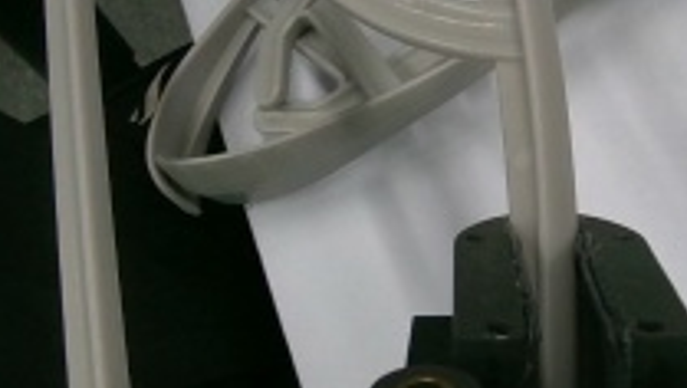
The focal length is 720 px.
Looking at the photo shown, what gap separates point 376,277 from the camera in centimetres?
20.8

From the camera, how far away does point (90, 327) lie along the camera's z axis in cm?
12.0

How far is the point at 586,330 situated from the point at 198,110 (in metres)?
0.182

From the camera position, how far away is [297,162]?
8.57 inches

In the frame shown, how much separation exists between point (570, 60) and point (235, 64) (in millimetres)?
110

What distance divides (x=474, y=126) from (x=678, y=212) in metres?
0.065

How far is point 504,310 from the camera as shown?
0.079 meters

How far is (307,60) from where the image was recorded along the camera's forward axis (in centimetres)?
23.6

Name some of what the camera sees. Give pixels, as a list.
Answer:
- grey hanger [534, 152]

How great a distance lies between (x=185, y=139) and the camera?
0.241m

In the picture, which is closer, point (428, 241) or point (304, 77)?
point (428, 241)

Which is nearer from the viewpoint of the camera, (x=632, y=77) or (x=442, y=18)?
(x=442, y=18)

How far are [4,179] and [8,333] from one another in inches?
3.15

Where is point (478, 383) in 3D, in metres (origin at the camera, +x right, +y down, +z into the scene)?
(0.013, 0.019, 0.069)

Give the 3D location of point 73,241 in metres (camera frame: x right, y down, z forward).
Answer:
(-0.042, 0.008, 0.125)

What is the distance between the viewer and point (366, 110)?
8.18 inches

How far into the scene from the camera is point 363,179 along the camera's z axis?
0.221 meters

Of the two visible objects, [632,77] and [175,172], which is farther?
[175,172]
